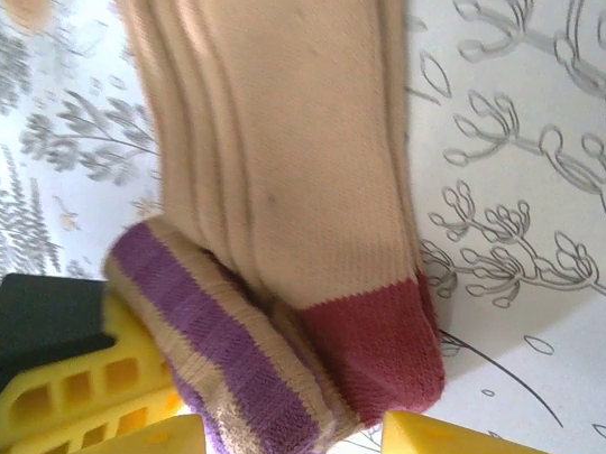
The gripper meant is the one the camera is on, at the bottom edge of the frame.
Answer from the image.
To center the orange tag on the gripper's axis, what sideways and vertical motion is required (mm)? Roughly is fine.
110 millimeters to the left / 89 millimeters up

From the tips of the fingers, how far forward along the approach axis is the orange tag (mm)? Roughly is fine.
About 142 millimeters

